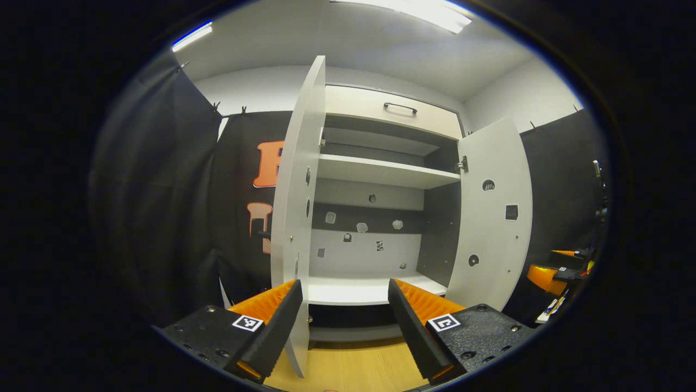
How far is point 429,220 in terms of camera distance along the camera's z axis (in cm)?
67.6

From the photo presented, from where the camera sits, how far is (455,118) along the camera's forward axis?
504mm

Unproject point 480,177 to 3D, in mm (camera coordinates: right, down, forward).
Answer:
(383, -70, 383)

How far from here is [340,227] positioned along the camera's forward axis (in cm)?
67.1

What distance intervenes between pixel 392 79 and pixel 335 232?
1.77 meters

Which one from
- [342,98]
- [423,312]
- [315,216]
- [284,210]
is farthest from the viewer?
[315,216]

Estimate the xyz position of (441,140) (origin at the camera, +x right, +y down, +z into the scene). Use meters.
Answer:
(0.338, -0.234, 0.515)

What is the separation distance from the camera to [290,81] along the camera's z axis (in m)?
1.02

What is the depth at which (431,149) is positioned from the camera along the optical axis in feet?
2.03

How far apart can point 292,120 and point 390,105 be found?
0.43 meters

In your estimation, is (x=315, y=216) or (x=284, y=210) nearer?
(x=284, y=210)

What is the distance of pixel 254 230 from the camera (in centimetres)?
83.6

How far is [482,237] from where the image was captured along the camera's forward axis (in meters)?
0.35

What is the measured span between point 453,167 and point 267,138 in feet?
3.09

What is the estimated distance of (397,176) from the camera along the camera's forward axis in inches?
21.14

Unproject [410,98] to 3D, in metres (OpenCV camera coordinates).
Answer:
(0.233, -0.409, 0.496)

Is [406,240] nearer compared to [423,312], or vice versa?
[423,312]

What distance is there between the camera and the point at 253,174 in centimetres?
85.2

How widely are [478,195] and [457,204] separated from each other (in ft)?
0.37

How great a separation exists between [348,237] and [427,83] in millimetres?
2035

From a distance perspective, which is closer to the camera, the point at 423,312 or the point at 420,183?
the point at 423,312

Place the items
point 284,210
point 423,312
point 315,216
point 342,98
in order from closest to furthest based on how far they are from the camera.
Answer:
point 423,312 → point 284,210 → point 342,98 → point 315,216

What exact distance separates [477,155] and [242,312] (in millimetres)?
604
